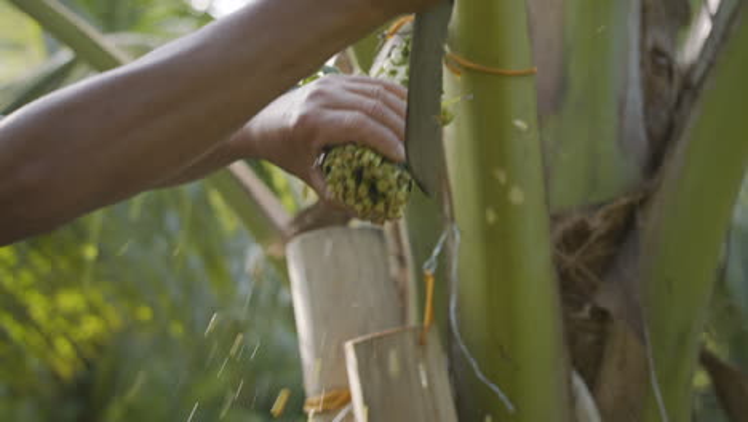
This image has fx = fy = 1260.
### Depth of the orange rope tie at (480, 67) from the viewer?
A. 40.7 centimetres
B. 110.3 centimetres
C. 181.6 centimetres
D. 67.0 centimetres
B

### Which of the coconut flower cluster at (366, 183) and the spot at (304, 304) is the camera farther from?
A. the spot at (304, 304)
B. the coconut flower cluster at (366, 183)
A

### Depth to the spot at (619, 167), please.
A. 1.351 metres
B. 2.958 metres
A

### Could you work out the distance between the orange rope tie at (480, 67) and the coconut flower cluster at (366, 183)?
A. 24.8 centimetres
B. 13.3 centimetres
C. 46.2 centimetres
A

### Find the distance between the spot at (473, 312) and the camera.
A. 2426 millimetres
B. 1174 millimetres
B

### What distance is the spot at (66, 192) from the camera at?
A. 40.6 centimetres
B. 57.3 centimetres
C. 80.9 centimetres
C

